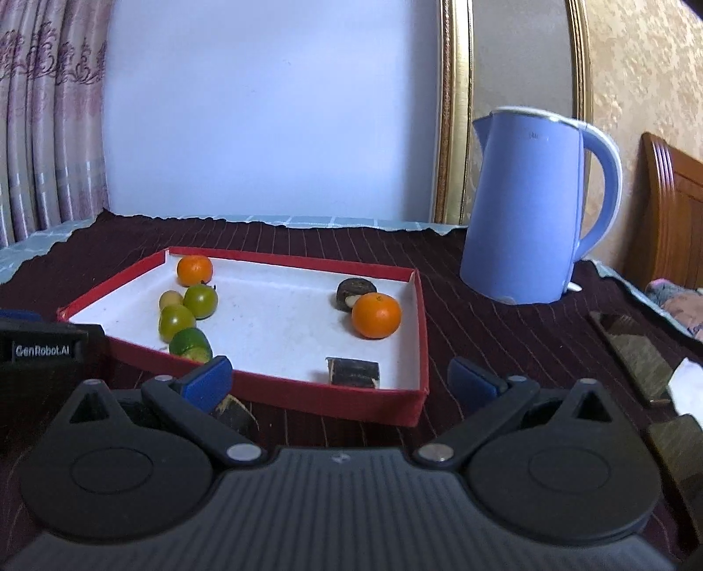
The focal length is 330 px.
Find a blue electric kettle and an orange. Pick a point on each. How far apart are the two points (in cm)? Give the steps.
Blue electric kettle: pixel (523, 246), depth ≈ 32.8 cm
Orange: pixel (377, 314), depth ≈ 26.4 cm
Gap across the image ≈ 18.9 cm
Depth gap = 32.8 − 26.4 = 6.4 cm
Distance = √(gap across the image² + depth gap²) = √(18.9² + 6.4²) = 20.0 cm
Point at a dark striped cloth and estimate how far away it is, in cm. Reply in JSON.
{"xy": [550, 344], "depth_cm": 26.8}
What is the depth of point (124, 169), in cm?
99.0
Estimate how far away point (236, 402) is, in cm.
16.9
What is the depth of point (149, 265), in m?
0.353
